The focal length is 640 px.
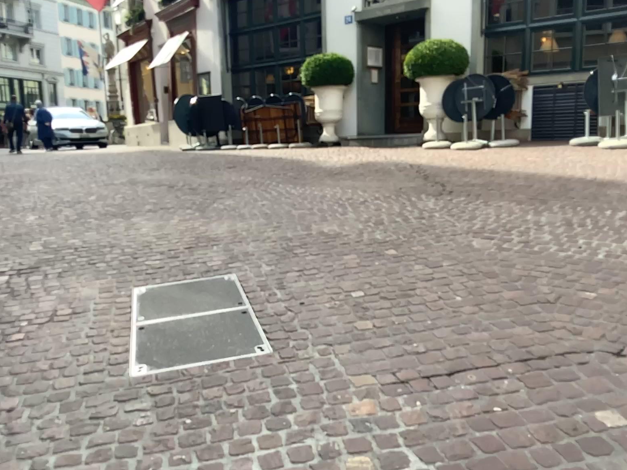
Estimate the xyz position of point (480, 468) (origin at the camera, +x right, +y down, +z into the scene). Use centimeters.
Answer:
(54, 76, 208)

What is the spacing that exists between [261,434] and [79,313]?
70.4 inches

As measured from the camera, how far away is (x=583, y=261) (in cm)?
402

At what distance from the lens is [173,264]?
4543mm

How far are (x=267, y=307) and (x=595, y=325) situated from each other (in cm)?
169

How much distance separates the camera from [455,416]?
239 centimetres

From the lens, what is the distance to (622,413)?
2.35 m

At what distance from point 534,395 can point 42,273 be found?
3.39 m

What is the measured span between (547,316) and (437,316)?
1.76 ft

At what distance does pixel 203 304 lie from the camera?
373 cm

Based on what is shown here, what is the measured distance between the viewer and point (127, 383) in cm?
279

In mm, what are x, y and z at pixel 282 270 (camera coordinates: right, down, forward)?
(-206, 240, 4290)

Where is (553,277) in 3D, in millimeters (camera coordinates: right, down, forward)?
(1406, 247, 3797)

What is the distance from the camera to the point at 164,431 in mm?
2393

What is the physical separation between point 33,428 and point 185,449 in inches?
25.9

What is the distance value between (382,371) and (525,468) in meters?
0.82

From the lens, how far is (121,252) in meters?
4.89

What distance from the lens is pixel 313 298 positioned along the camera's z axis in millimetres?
3718
